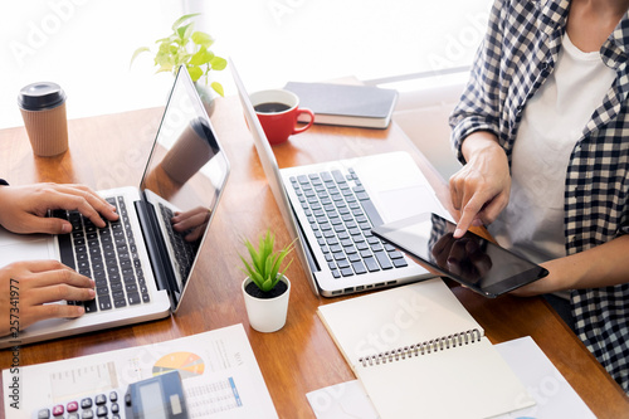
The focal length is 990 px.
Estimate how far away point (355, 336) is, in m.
1.143
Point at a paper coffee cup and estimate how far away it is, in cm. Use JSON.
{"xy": [44, 117], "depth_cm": 137.8}
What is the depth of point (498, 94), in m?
1.418
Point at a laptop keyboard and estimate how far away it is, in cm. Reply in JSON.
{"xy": [345, 223], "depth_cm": 130.3}
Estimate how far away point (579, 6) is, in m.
1.312
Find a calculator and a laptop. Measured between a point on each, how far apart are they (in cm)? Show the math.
Calculator: at (126, 402), depth ≈ 103.9 cm
Laptop: at (346, 212), depth ≈ 132.4 cm
Offset in the image plane ≈ 31.3 cm
Depth offset = 132.4 - 103.9 = 28.5 cm
Total distance = sqrt(offset in the image plane^2 + depth offset^2) = sqrt(31.3^2 + 28.5^2) = 42.3 cm
